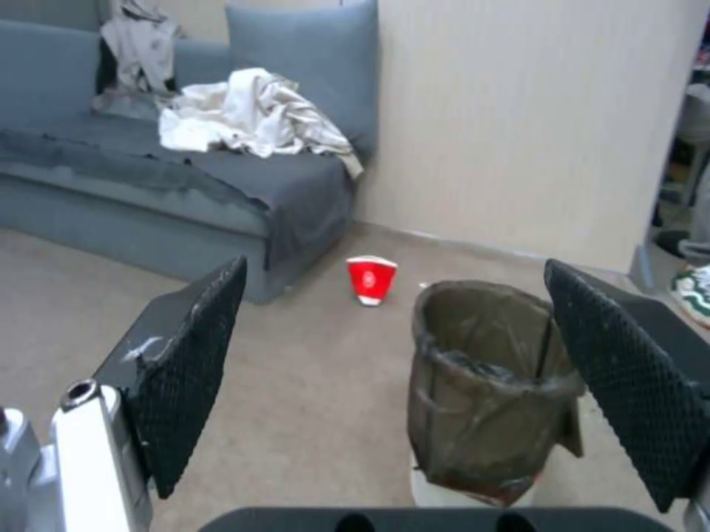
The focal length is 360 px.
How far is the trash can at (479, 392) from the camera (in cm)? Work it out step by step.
Real size ≈ 21.6 cm
Opposite edges: (409, 389), (576, 398)
Apparent size = √((576 − 409)² + (398 − 389)²) = 167 px
Depth = focal length × real size / apparent size = 360 × 21.6 / 167 = 46.6 cm
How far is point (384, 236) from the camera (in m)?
1.554
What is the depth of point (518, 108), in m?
1.375
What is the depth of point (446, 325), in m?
0.635
